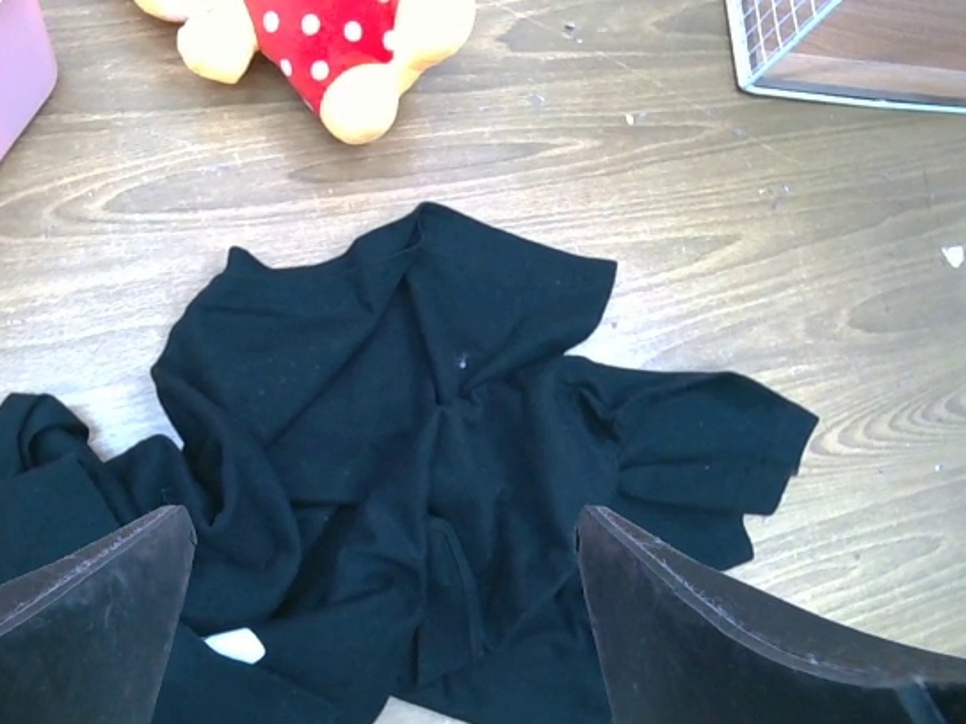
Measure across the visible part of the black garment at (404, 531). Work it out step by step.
Physical size ≈ 23.7 cm
Opposite edges: (322, 263), (462, 717)
Size in pixels = √((462 - 322)² + (717 - 263)²) = 475 px
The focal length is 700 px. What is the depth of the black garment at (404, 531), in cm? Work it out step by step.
Distance from the camera = focal length × physical size / size in pixels = 700 × 23.7 / 475 = 34.9 cm
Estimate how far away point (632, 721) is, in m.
0.116
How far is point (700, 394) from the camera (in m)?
0.395
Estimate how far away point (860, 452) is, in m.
0.421
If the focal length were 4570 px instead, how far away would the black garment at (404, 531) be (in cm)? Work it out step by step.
Distance from the camera = focal length × physical size / size in pixels = 4570 × 23.7 / 475 = 228.0 cm
